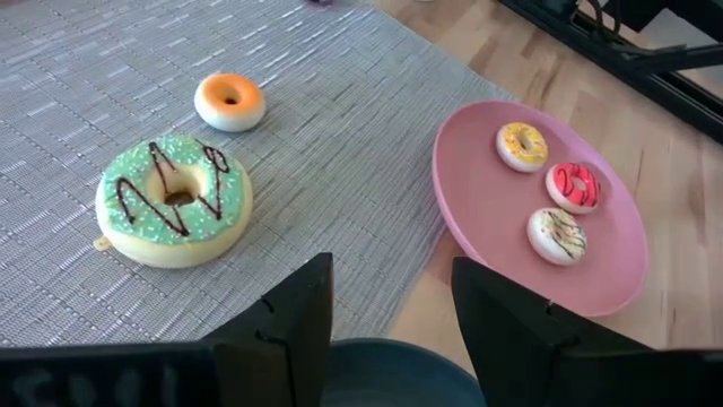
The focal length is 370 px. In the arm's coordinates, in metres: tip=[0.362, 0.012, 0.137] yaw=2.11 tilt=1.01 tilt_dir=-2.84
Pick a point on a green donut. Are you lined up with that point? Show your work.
Green donut: pixel (175, 204)
Spot straight below the gripper: (307, 363)
Gap right in the picture ≈ -0.090 m
Gap up in the picture ≈ 0.078 m
Picture right, in the arm's axes = (cos(yaw), sin(yaw)) = (cos(2.11), sin(2.11)) = (-0.513, 0.858)
Picture up, in the arm's axes = (-sin(yaw), cos(yaw)) = (-0.858, -0.513)
Move = gap right × picture right + gap up × picture up = -0.090 × (-0.513, 0.858) + 0.078 × (-0.858, -0.513) = (-0.021, -0.117) m
Target = tip + move = (0.362, 0.012) + (-0.021, -0.117) = (0.341, -0.105) m
Length of the move = √((-0.021)² + (-0.117)²) = 0.119 m
Lined up (within 0.02 m)? 0.119 ≥ 0.02, so no
